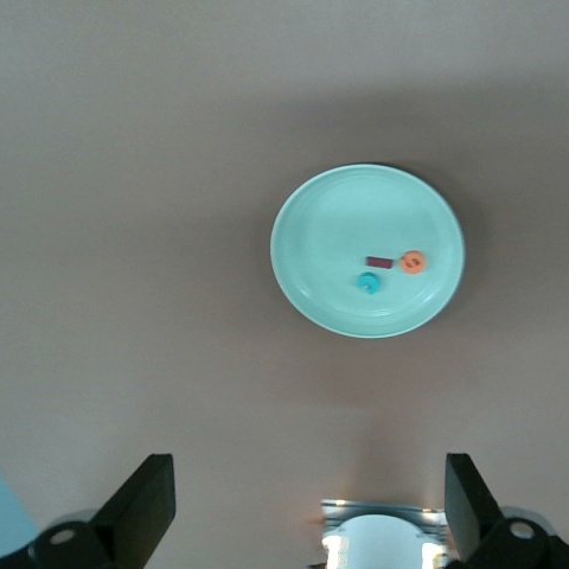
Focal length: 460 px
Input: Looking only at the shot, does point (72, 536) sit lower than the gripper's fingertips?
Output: Yes.
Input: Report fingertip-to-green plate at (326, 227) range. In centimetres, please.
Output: Straight-line range from the fingertips to the green plate at (326, 227): 34.6 cm.
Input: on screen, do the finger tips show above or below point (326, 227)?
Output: The finger tips appear below point (326, 227) in the picture.
